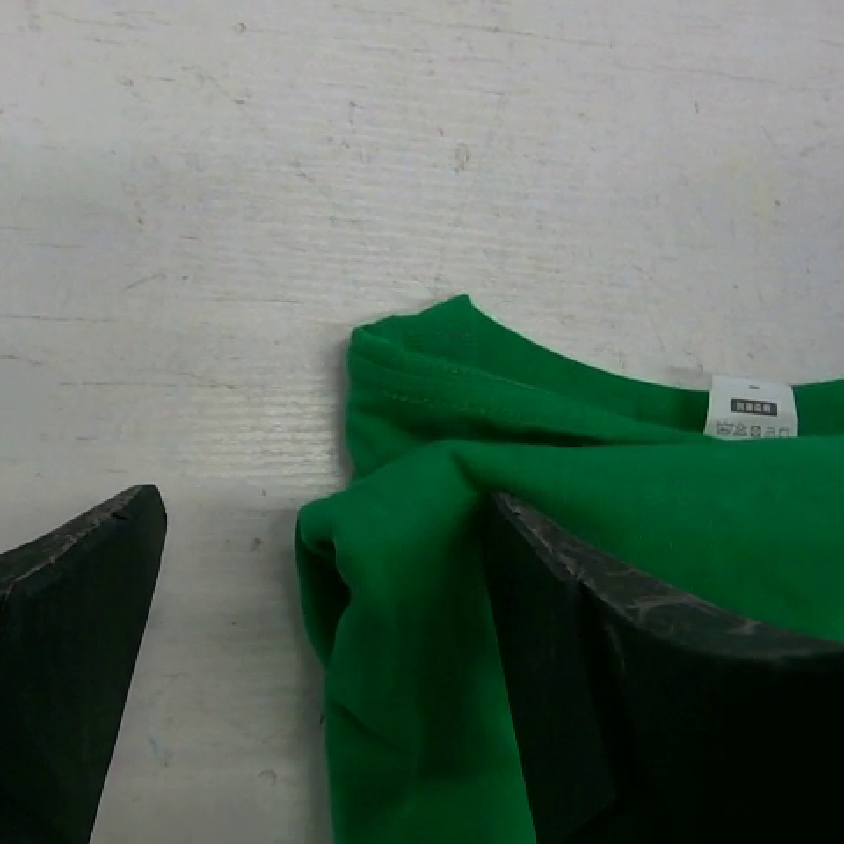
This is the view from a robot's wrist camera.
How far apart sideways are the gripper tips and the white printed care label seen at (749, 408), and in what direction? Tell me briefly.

Approximately 11.3 centimetres right.

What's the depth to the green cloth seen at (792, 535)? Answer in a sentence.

I'd say 15.2 centimetres.

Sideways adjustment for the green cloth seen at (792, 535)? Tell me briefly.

10.5 centimetres right, approximately.

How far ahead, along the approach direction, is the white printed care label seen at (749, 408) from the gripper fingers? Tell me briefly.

Approximately 3.9 centimetres.

